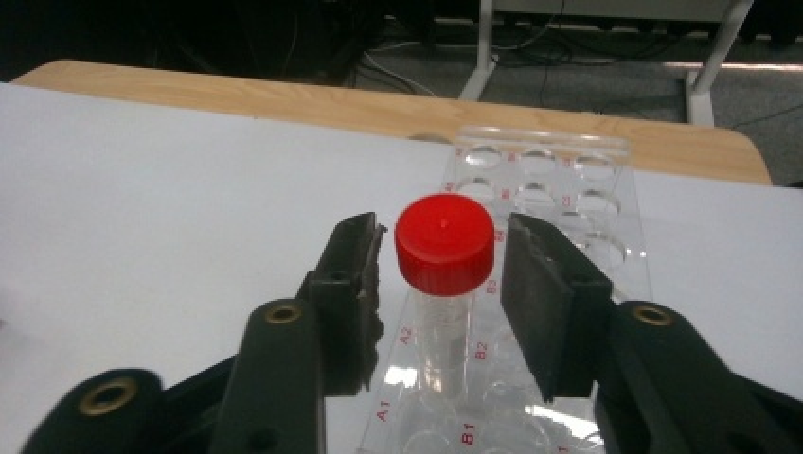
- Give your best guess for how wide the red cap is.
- 1.9 cm.
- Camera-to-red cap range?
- 8.5 cm.
